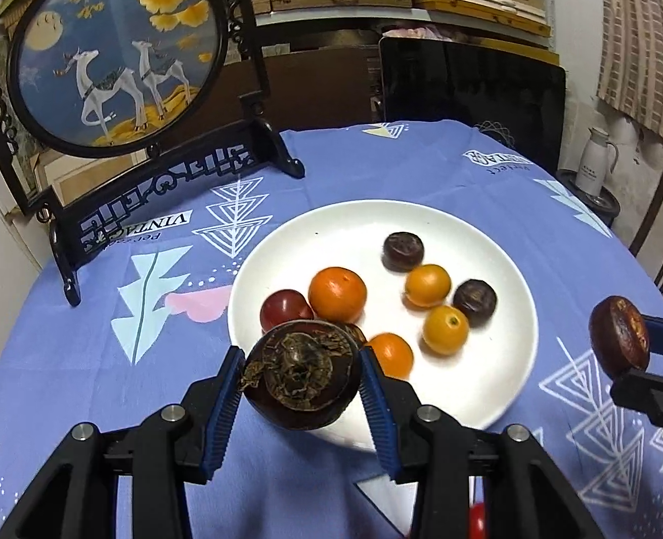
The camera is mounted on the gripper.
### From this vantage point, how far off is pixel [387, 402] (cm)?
8.4 centimetres

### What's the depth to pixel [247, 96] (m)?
0.411 metres

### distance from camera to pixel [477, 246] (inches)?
11.4 inches

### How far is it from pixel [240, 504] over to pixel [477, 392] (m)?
0.183 metres

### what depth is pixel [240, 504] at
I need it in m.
0.155 metres

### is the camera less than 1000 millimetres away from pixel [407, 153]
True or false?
True

